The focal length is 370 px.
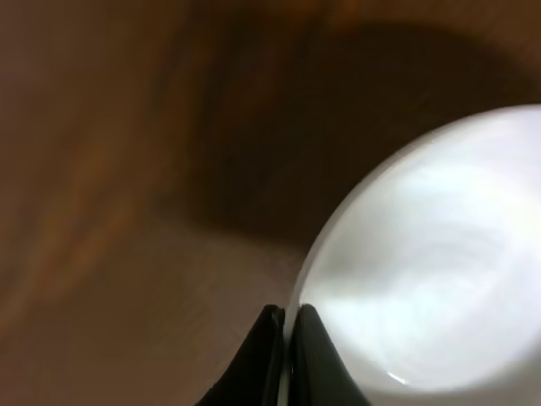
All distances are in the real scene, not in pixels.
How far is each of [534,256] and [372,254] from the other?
5.7 centimetres

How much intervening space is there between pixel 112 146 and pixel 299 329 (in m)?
0.11

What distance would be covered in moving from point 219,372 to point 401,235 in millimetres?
91

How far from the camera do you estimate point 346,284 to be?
0.13 metres

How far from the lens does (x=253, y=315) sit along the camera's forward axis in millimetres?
145

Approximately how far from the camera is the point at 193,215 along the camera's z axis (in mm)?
147

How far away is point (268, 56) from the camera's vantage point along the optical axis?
0.447 feet

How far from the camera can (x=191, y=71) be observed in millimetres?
143

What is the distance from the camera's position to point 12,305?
0.17m

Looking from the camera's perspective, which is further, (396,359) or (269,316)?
(396,359)

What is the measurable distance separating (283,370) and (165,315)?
0.10 m

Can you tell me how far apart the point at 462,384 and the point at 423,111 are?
3.95 inches

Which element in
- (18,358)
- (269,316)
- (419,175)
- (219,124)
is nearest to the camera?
(269,316)

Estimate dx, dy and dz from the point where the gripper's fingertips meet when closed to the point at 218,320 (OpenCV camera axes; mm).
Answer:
(-24, 13, 53)

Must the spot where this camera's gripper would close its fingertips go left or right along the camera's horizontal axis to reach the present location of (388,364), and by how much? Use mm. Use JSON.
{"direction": "right", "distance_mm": 39}

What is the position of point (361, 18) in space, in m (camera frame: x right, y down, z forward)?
(0.033, -0.066, 0.129)

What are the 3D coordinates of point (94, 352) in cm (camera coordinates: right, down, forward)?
(-7.6, 6.5, 16.0)

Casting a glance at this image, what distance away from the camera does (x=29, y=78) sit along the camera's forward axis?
0.16 meters

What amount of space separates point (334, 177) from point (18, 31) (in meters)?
0.14

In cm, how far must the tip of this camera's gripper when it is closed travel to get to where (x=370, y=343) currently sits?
5.0

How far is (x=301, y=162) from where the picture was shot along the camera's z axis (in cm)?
13.7

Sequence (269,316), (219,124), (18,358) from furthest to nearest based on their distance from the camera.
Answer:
1. (18,358)
2. (219,124)
3. (269,316)

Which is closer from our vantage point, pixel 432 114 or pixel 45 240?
pixel 432 114

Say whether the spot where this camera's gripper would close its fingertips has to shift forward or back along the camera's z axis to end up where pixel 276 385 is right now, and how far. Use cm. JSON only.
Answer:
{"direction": "back", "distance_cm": 3.2}

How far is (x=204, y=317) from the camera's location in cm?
14.9

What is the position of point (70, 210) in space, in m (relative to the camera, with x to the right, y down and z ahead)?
(-0.084, 0.003, 0.157)

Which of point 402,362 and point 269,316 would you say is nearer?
point 269,316
